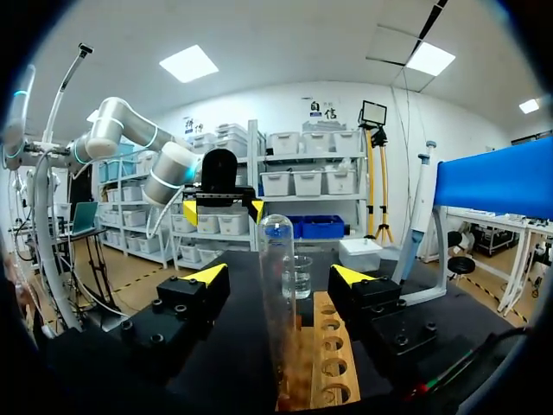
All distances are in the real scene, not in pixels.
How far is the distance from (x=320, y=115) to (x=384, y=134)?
0.949m

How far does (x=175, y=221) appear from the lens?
2.030 m

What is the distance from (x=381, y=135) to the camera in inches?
64.28

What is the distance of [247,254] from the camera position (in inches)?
26.60

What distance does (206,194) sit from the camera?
0.304 m

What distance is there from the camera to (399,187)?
6.823ft

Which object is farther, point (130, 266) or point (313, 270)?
point (130, 266)

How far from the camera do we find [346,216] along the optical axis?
88.17 inches

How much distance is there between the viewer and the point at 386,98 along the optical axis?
2061mm

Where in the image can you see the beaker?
(299, 277)

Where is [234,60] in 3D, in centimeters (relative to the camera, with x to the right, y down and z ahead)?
(-56.3, -174.3, 171.0)

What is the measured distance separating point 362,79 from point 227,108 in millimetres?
2074

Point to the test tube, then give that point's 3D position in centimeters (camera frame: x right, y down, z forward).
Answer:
(276, 285), at (-0.2, 4.7, 9.5)

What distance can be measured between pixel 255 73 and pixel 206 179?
2424 millimetres

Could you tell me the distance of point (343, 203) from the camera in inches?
88.33

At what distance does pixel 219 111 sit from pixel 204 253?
2.074m

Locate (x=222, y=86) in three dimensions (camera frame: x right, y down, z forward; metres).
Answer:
(-0.871, -1.737, 2.264)

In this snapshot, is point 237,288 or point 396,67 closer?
point 237,288

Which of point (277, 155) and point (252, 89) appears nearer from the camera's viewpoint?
point (277, 155)
